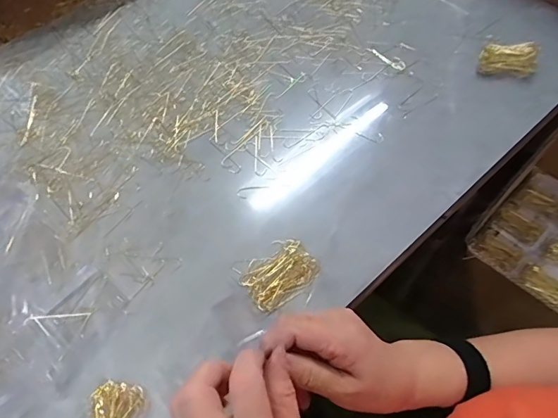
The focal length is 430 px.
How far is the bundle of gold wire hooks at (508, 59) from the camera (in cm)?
57.3
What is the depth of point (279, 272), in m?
0.433
